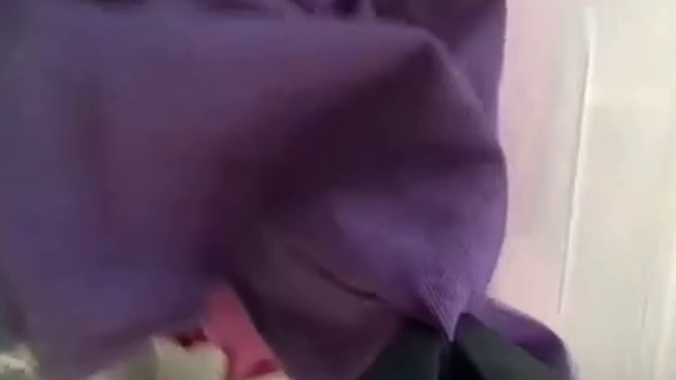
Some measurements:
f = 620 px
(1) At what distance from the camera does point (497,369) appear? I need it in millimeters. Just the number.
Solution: 78
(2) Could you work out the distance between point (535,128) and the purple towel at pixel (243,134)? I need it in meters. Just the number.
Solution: 0.161
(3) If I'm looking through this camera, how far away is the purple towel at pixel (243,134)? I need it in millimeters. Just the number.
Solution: 134
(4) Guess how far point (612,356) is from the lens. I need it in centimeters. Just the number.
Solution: 29.3
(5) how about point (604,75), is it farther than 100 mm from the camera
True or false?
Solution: true
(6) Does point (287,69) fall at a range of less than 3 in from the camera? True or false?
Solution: false
